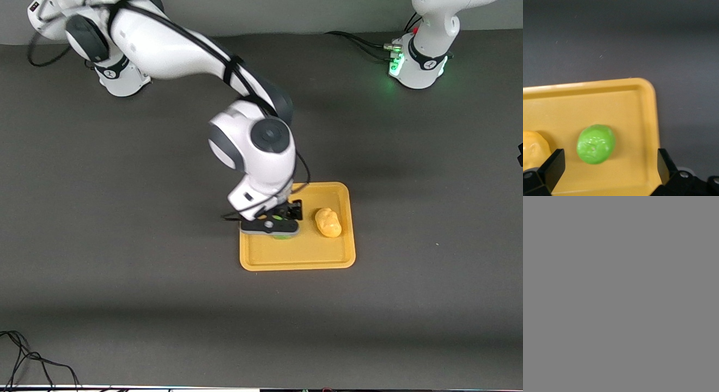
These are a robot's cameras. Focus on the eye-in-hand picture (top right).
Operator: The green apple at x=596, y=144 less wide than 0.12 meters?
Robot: yes
